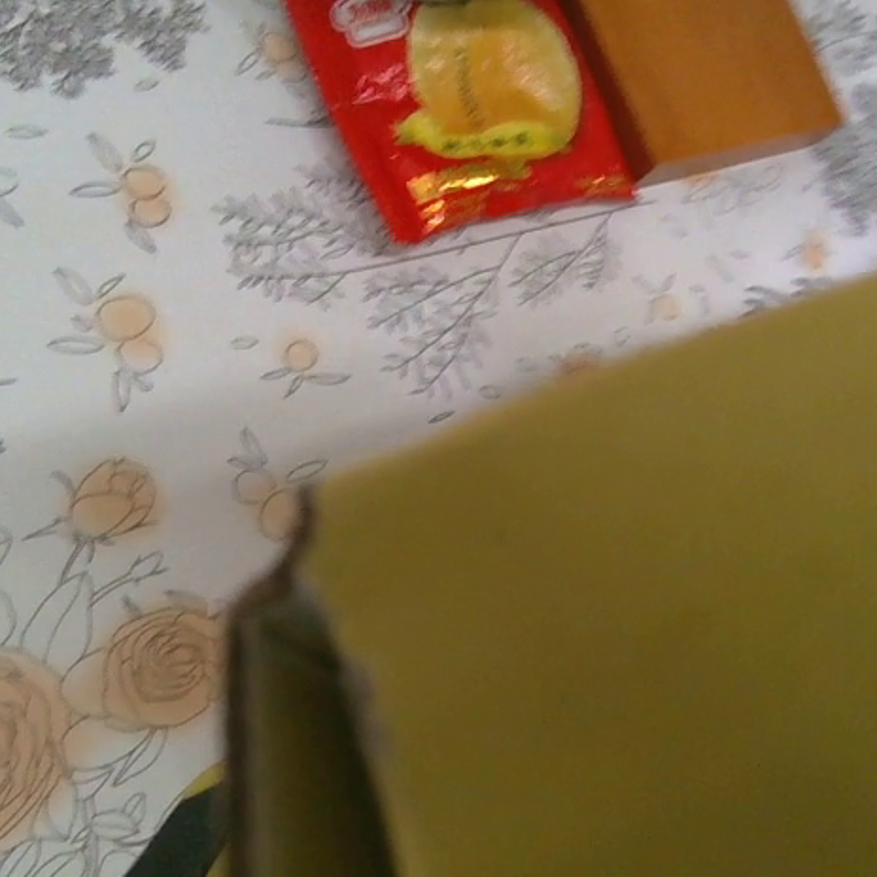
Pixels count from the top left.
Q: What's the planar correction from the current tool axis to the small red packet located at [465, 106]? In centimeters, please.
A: Move the gripper 0.9 centimeters to the left and 6.1 centimeters up.
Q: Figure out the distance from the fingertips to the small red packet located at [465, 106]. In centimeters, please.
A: Around 18.3 centimeters, I'd say.
